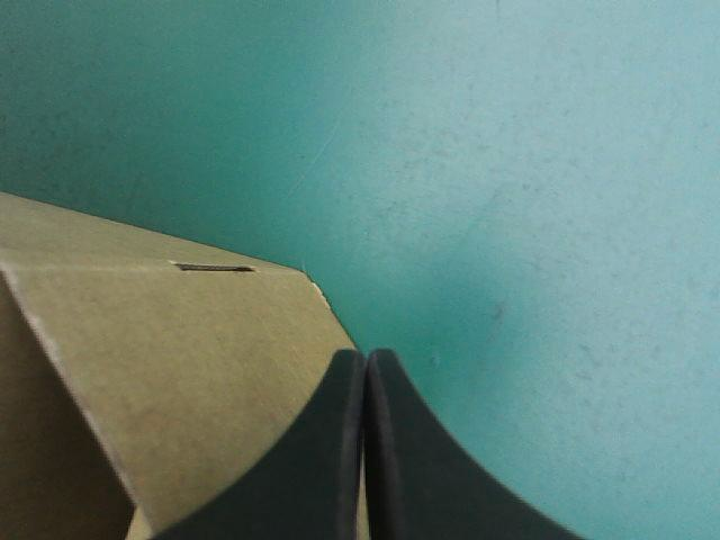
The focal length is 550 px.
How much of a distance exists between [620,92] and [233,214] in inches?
7.49

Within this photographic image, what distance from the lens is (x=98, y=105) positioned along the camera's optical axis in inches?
11.76

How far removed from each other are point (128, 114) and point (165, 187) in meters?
0.044

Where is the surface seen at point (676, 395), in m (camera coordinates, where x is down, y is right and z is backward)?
(0.065, 0.137, -0.242)

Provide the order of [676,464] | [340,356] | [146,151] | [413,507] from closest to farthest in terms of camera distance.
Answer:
1. [413,507]
2. [340,356]
3. [676,464]
4. [146,151]

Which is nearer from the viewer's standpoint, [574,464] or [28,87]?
[574,464]

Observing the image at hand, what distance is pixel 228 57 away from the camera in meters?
0.284

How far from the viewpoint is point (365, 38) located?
0.270m

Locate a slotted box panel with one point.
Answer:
[191, 360]

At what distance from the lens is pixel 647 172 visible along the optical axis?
0.806 ft

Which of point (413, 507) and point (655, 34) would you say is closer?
point (413, 507)

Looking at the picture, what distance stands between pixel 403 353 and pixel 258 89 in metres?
0.150

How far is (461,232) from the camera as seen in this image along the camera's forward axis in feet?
0.855

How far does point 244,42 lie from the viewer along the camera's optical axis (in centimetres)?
28.2

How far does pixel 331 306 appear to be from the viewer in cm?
27.2

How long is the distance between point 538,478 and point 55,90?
1.029 feet

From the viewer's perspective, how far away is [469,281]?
0.852 ft

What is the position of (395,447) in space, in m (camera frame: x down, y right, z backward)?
(0.030, 0.005, -0.081)
